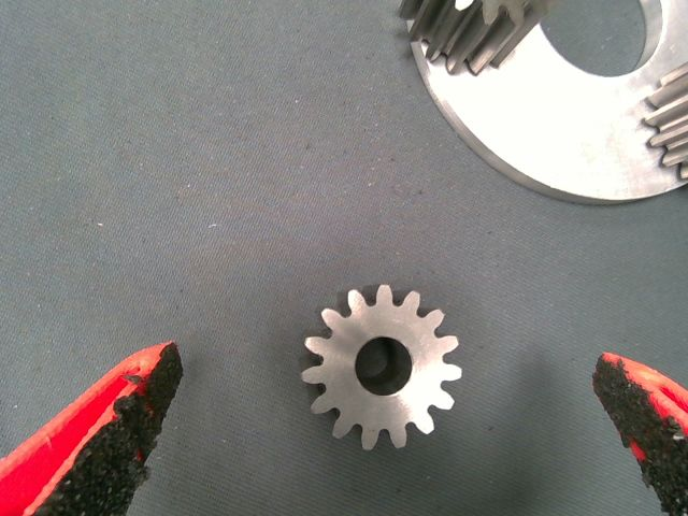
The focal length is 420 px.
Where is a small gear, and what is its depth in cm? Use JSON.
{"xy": [390, 398], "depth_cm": 11.1}
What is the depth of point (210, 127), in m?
0.13
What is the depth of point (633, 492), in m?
0.14
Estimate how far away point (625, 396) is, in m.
0.09
